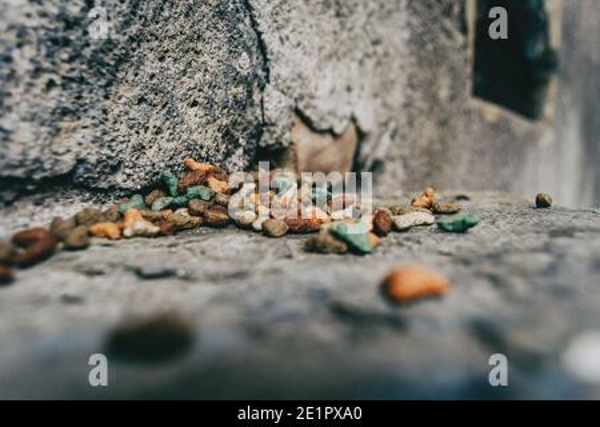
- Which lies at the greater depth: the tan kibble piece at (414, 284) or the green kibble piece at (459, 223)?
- The green kibble piece.
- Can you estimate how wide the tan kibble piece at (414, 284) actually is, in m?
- Approximately 0.006 m.
